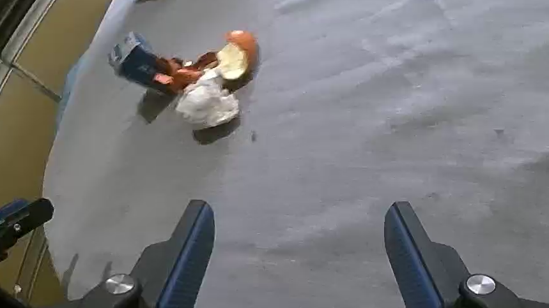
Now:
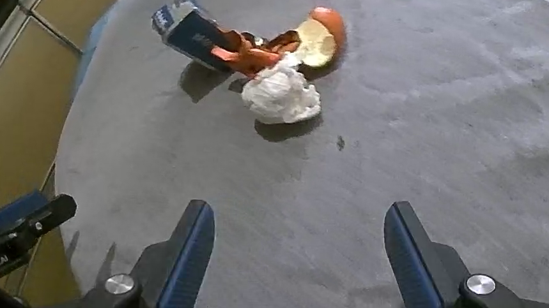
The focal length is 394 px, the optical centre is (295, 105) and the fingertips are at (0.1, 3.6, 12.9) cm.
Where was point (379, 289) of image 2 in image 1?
[284, 249]
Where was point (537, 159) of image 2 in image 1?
[408, 124]
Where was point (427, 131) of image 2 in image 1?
[319, 116]
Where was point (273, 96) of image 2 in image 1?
[197, 105]
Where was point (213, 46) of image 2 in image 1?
[155, 74]
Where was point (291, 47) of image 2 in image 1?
[211, 65]
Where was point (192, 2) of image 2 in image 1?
[136, 38]
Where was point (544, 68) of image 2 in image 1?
[415, 49]
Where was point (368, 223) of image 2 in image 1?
[274, 198]
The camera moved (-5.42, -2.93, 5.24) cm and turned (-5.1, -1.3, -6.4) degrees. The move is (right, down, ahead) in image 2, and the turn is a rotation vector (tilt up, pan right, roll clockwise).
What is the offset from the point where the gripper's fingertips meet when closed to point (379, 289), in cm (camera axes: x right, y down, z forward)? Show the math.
Same point in image 1: (284, 249)
Lens distortion: too large to triangulate
Estimated depth ≈ 18.7 cm
Right of the camera ≈ 4.4 cm
Down from the camera ≈ 9.7 cm
From the fingertips = (right, down, depth) - fingertips = (4.4, 9.7, 18.7) - (0.1, 3.6, 12.9) = (4.3, 6.1, 5.8) cm
Between the fingers? no
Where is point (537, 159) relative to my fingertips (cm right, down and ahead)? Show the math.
Same point in image 1: (408, 124)
Lens distortion: too large to triangulate
Estimated depth ≈ 17.9 cm
Right of the camera ≈ 12.8 cm
Down from the camera ≈ 2.9 cm
From the fingertips = (right, down, depth) - fingertips = (12.8, 2.9, 17.9) - (0.1, 3.6, 12.9) = (12.7, -0.7, 5.0) cm
Between the fingers? no
